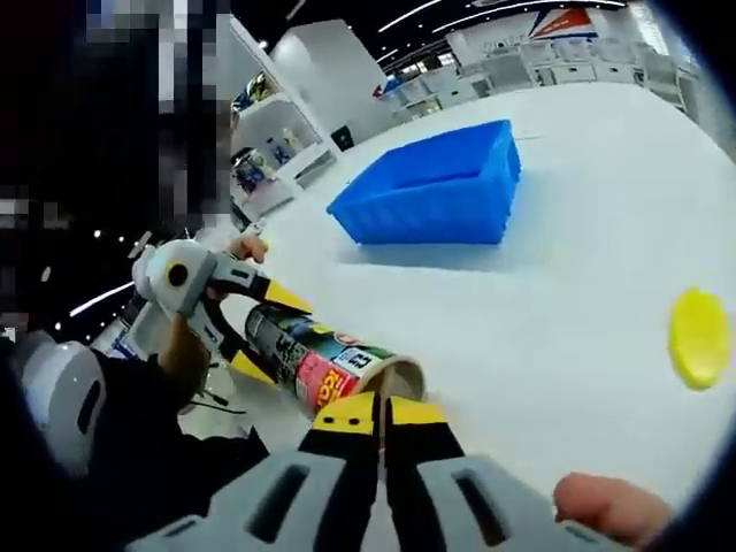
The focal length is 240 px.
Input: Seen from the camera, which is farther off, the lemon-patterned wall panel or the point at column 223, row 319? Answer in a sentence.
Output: This image doesn't seem to have a lemon-patterned wall panel in it.
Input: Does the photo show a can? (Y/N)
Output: Y
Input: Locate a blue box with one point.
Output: column 443, row 184
